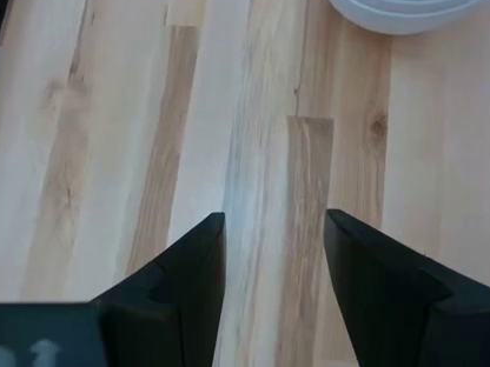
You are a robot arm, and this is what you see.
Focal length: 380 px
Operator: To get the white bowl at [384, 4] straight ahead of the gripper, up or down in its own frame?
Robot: up
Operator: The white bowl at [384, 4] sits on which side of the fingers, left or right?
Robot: right
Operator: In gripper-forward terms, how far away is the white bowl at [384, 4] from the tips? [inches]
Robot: ~7.1 in
